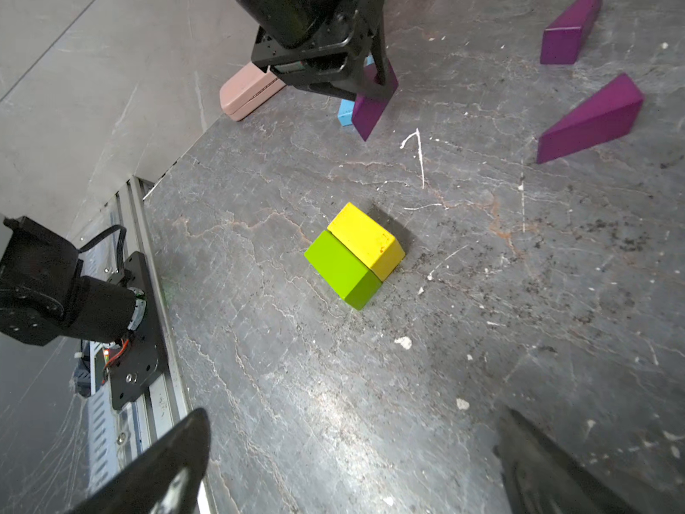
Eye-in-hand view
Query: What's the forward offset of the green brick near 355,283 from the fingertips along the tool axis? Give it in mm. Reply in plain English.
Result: Ignoring sideways offset, the green brick near 355,283 is ahead of the fingertips along the gripper's axis by 125 millimetres.
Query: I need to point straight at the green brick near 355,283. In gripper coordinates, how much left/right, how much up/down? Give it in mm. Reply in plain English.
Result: In the gripper's own frame, pointing the fingers straight at the green brick near 355,283 calls for a shift of 5 millimetres left and 27 millimetres down.
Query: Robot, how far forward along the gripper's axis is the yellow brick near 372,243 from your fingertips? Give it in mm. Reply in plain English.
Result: Only counting the approach direction, the yellow brick near 372,243 is forward of the fingertip plane by 145 millimetres.
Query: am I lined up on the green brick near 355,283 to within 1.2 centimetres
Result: Nope.
